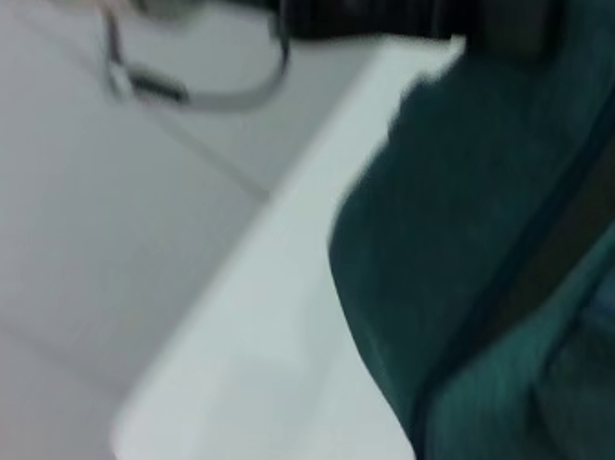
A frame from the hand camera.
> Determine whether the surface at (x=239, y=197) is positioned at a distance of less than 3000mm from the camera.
Yes
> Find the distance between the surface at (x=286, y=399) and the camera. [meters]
0.682m
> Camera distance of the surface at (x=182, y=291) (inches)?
67.0in
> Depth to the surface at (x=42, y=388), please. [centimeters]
168.6cm
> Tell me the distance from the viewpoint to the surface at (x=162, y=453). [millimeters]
771mm
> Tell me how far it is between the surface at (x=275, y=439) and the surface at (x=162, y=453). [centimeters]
13.5cm
